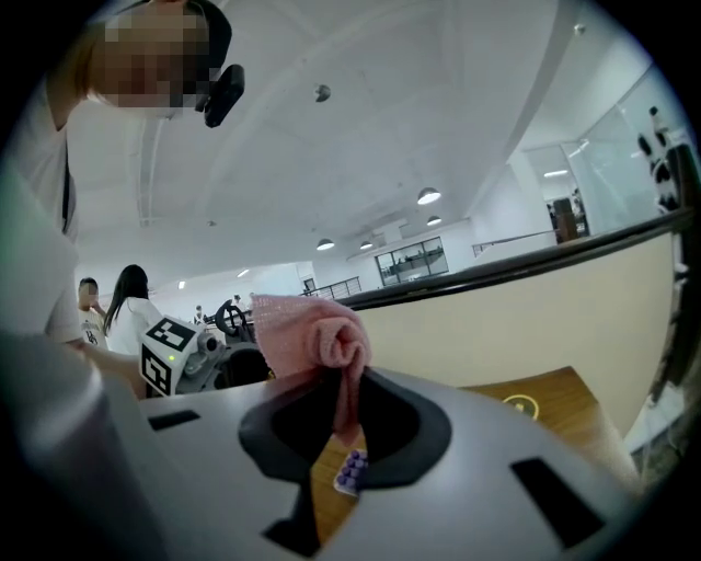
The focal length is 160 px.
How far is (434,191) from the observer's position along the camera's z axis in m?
2.962

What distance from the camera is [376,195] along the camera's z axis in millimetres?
4263

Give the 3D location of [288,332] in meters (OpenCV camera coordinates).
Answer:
(-0.041, 0.032, 0.100)

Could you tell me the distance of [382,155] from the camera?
9.457 feet

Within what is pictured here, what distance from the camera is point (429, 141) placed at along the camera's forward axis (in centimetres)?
258.9

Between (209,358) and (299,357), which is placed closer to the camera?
(299,357)

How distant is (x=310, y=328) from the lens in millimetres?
104

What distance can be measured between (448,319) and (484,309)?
8.5cm

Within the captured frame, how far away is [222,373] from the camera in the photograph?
0.164 m

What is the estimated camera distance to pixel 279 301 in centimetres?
9.8

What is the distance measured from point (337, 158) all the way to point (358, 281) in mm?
4873

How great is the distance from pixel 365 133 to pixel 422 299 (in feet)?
10.773

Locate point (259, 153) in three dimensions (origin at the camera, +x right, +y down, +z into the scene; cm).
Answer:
(-157.0, -218.1, 214.6)

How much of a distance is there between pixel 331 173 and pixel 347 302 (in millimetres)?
3569

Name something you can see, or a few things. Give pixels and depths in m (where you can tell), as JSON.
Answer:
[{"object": "cloth", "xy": [313, 334], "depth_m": 0.101}, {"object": "calculator", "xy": [351, 471]}]

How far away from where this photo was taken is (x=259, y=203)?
3321 millimetres

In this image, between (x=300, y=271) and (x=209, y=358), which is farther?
(x=300, y=271)

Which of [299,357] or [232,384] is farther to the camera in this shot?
[232,384]
